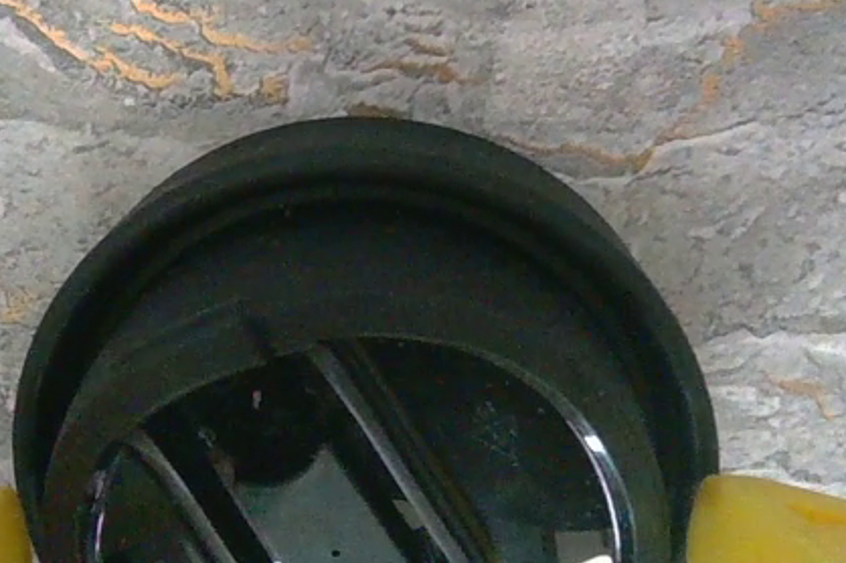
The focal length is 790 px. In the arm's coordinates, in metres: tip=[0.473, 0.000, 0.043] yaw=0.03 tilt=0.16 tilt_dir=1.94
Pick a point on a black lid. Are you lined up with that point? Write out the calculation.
Black lid: pixel (359, 442)
Going straight down, the gripper lands at: (359, 519)
Error right in the image: about 0.000 m
Error up in the image: about 0.016 m
Image right, in the arm's axes = (cos(yaw), sin(yaw)) = (cos(0.03), sin(0.03)) = (1.000, 0.030)
Image up, in the arm's axes = (-sin(yaw), cos(yaw)) = (-0.030, 1.000)
Move = error right * image right + error up * image up = 0.000 * (1.000, 0.030) + 0.016 * (-0.030, 1.000) = (0.000, 0.016) m
Goal = tip + move = (0.473, 0.000) + (0.000, 0.016) = (0.473, 0.016) m
Length of the move = sqrt(0.000^2 + 0.016^2) = 0.016 m
Lined up (within 0.02 m)? 0.016 < 0.02, so yes
